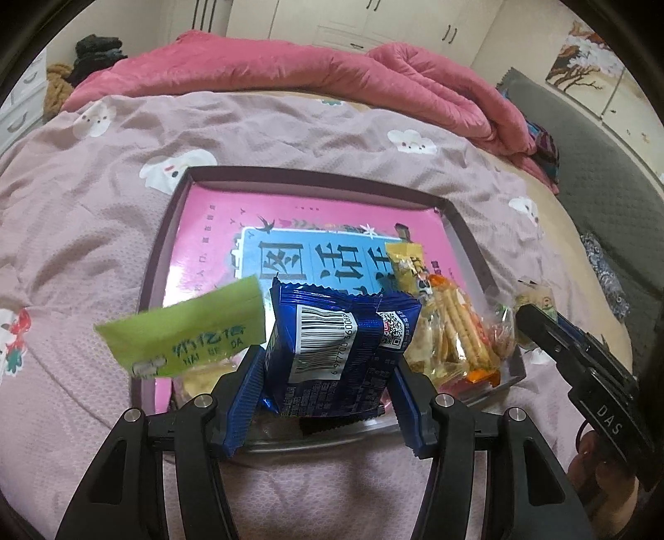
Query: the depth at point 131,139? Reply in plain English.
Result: Estimated at 9.1 inches.
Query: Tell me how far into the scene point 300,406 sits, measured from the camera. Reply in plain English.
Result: 3.9 inches.
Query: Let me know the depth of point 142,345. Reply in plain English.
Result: About 3.2 inches from the camera.
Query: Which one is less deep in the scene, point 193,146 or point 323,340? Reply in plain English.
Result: Going with point 323,340.
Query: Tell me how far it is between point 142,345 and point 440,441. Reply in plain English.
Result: Looks like 4.4 inches.
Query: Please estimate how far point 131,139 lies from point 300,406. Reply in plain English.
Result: It's about 15.0 inches.
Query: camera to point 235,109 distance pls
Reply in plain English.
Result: Somewhere near 11.9 inches.
